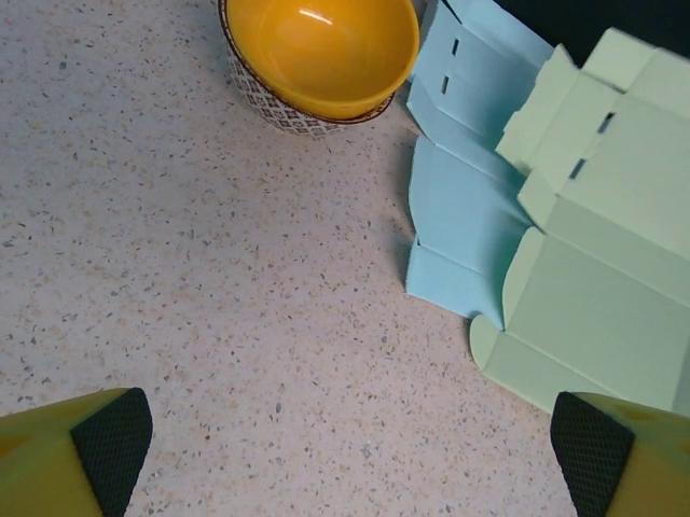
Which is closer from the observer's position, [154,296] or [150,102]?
[154,296]

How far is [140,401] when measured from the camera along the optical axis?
0.292ft

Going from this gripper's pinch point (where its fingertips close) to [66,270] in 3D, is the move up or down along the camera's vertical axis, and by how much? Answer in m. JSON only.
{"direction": "up", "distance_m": 0.028}

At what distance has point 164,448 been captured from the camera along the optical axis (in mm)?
211

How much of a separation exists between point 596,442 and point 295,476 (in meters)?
0.20

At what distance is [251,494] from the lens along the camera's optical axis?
8.82 inches

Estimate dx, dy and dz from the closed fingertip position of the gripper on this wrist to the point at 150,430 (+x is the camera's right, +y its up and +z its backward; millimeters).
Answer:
(-45, -5, -1)

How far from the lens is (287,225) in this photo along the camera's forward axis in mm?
277

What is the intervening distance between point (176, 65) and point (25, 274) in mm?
157

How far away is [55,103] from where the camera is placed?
9.12 inches

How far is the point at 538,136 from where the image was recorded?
372 millimetres

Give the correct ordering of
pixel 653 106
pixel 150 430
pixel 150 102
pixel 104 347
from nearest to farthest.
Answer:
pixel 150 430, pixel 104 347, pixel 150 102, pixel 653 106

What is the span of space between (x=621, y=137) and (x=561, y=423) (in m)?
0.38

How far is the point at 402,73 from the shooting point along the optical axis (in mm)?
243

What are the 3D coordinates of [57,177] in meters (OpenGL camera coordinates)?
(-0.154, 0.043, -0.222)

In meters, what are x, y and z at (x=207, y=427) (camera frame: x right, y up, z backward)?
(-0.073, -0.090, -0.223)

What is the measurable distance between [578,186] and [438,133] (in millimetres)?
150

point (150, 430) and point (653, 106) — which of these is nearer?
point (150, 430)

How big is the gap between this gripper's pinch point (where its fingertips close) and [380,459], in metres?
0.20

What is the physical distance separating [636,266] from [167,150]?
1.363 feet

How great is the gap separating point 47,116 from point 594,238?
442mm

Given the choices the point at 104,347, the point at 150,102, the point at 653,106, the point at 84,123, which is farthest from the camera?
the point at 653,106

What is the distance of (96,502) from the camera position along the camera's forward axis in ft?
0.25

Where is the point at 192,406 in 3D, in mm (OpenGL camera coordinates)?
(-81, -79, -222)

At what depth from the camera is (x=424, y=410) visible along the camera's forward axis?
28.7 centimetres

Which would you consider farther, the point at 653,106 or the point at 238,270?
the point at 653,106

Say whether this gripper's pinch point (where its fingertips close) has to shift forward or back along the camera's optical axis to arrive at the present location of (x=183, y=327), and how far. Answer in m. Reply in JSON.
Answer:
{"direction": "forward", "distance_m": 0.138}
